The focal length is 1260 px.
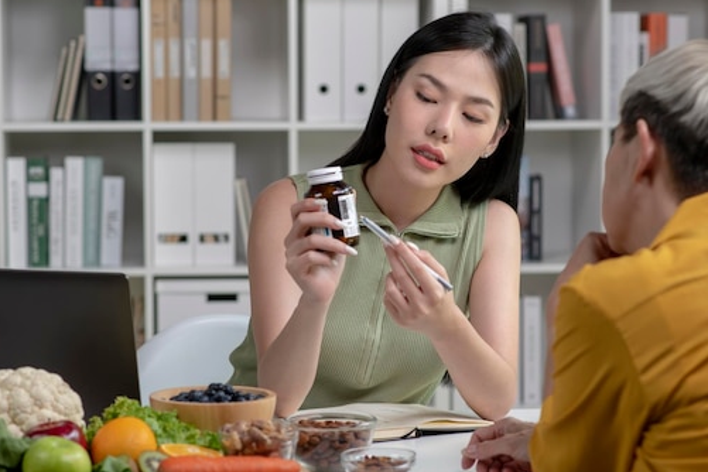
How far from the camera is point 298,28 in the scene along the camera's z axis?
154 inches

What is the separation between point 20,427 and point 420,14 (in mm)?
2635

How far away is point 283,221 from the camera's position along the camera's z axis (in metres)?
2.17

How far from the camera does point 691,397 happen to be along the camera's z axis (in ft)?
4.23

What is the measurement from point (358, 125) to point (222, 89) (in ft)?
1.37

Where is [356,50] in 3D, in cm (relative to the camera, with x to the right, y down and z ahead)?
(1, -55, 375)

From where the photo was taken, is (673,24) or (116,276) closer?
(116,276)

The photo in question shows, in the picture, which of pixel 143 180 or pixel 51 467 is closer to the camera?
pixel 51 467

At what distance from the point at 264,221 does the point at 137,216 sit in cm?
190

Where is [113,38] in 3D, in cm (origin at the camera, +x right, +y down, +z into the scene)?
(-71, -58, 372)

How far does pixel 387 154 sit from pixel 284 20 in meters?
1.85

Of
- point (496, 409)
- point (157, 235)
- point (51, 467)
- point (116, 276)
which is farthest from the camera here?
point (157, 235)

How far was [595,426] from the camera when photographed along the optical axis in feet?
4.35

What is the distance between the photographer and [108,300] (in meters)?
1.72

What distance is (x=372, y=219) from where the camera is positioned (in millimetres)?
2228

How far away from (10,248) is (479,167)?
1.85 m

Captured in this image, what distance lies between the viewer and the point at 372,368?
217 centimetres

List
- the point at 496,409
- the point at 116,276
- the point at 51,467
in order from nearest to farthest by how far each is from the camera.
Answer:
the point at 51,467 → the point at 116,276 → the point at 496,409

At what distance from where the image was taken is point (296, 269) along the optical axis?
1.83 meters

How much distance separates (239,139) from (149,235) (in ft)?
1.64

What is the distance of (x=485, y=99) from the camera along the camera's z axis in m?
2.14

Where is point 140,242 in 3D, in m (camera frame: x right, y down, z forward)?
(-0.68, 0.02, 4.01)

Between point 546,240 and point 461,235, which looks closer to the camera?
point 461,235
